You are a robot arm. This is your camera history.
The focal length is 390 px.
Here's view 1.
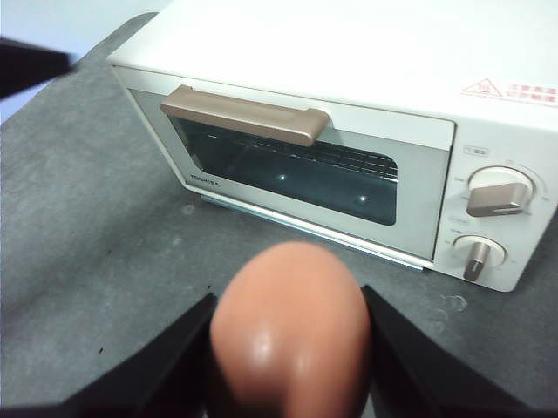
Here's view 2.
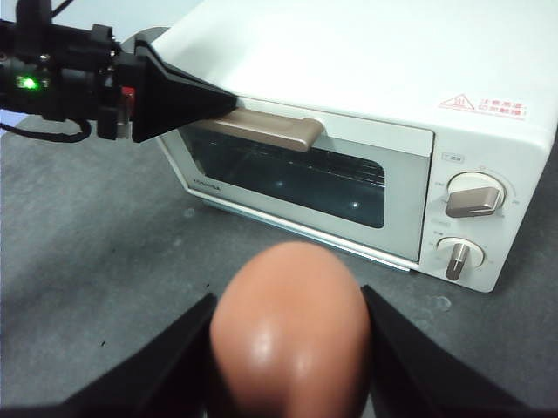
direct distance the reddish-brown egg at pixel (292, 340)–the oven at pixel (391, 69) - 27 cm
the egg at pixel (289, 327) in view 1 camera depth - 9 cm
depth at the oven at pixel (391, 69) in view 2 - 30 cm
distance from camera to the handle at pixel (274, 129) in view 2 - 30 cm
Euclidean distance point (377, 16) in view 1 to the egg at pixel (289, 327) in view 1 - 29 cm
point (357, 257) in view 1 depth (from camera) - 41 cm
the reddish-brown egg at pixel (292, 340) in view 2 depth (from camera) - 8 cm
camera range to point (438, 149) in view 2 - 26 cm
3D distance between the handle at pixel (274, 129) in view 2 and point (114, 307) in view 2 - 29 cm
